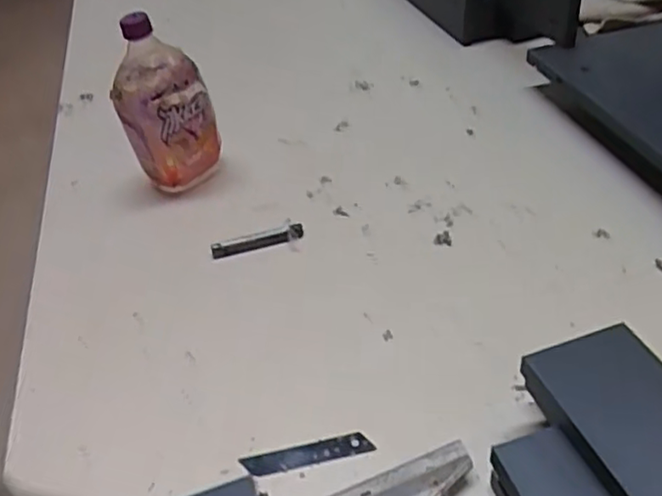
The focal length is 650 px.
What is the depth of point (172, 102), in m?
0.678
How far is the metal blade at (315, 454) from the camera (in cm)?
46.9
